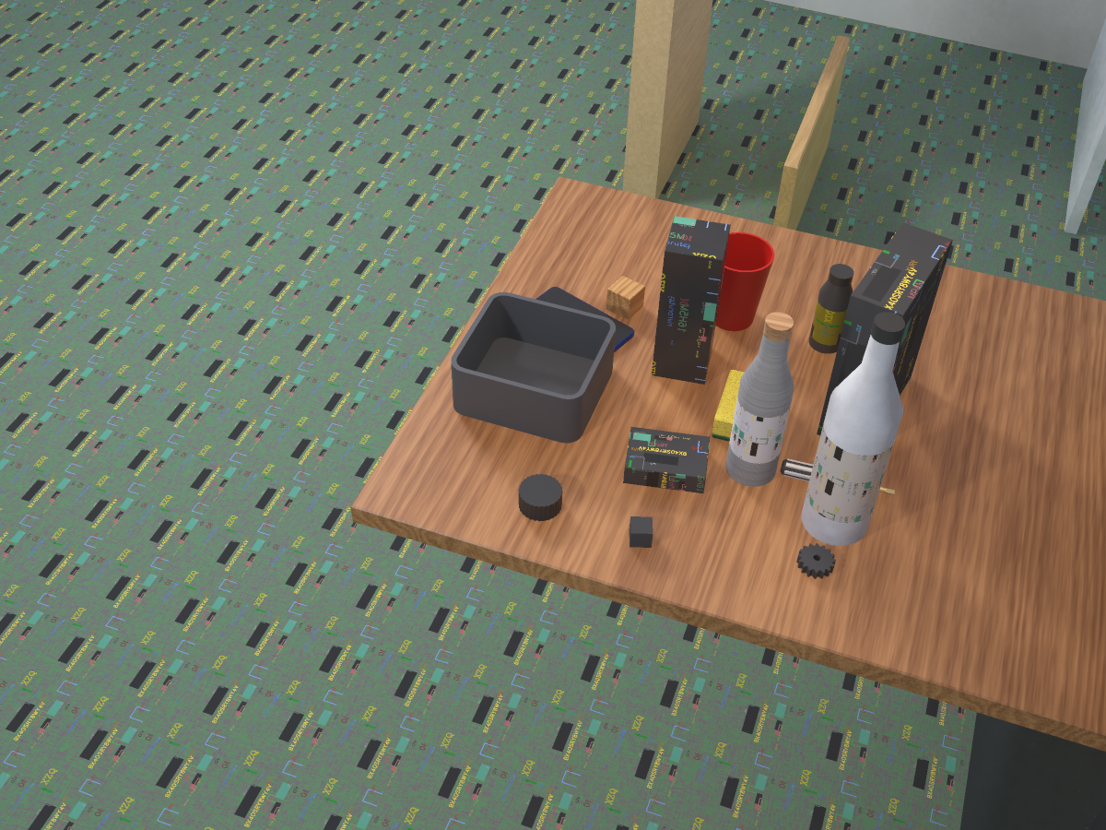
Let me know the depth of the bin at (535, 360). Use a full sentence.
The bin at (535, 360) appears at a camera distance of 1.63m.
Let me know the depth of the bottle at (831, 309). Use a full sentence.
The bottle at (831, 309) appears at a camera distance of 1.60m.
Let me know the depth of the cube at (625, 297). Use a full sentence.
The cube at (625, 297) appears at a camera distance of 1.67m.
Let me know the depth of the spot at (820, 563). Use a full sentence.
The spot at (820, 563) appears at a camera distance of 1.39m.
